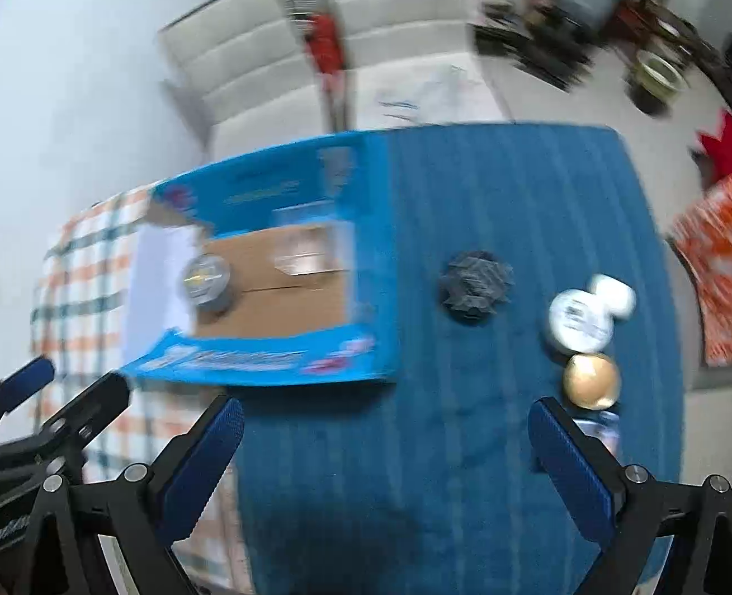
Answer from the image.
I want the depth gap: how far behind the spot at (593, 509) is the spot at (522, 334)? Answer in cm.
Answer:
29.7 cm
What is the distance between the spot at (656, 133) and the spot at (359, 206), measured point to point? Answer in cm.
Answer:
170.0 cm
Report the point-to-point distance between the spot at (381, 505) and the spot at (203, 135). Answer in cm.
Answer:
138.2 cm
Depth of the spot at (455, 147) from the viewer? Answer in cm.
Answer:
43.2 cm
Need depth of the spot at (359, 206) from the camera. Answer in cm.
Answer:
37.7 cm
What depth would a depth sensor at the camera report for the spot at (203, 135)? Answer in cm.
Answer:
116.8 cm
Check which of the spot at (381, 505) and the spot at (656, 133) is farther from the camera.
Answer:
The spot at (656, 133)
